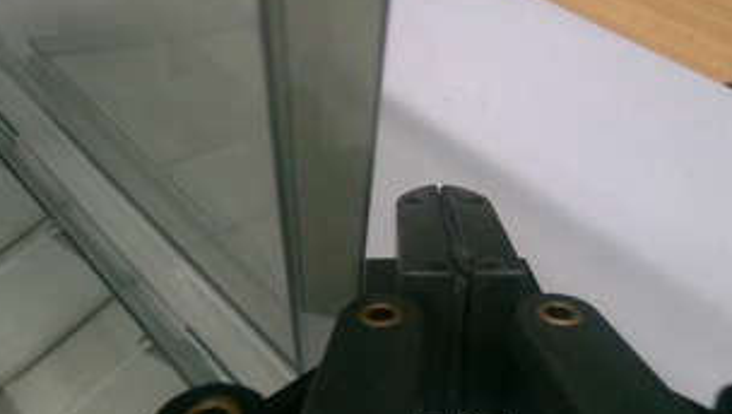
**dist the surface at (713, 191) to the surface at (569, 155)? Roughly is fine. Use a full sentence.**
The Euclidean distance from the surface at (713, 191) to the surface at (569, 155) measures 5 centimetres.

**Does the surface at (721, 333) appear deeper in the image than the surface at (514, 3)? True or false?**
false

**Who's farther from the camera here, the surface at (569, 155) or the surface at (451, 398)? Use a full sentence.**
Comparing the surface at (451, 398) and the surface at (569, 155), the more distant object is the surface at (569, 155).

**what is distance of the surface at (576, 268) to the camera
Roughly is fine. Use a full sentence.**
From the look of it, the surface at (576, 268) is 18 centimetres from the camera.

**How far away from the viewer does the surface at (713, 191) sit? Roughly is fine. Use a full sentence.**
In camera coordinates, the surface at (713, 191) has a depth of 19 centimetres.

